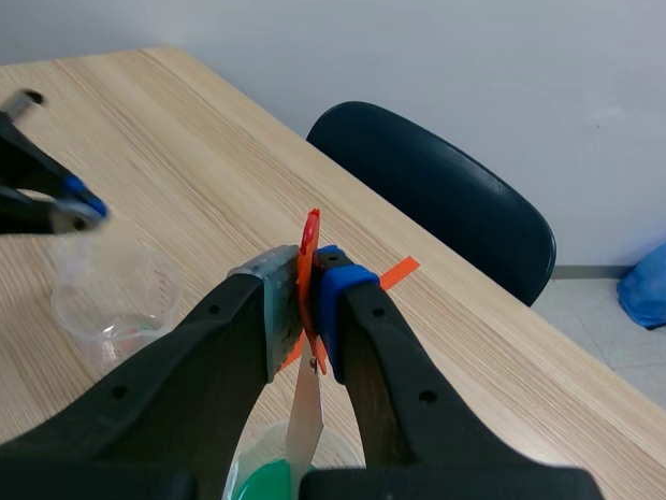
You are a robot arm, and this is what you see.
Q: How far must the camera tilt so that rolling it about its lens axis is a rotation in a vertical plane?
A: about 45°
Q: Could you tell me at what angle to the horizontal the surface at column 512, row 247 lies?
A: about 58°
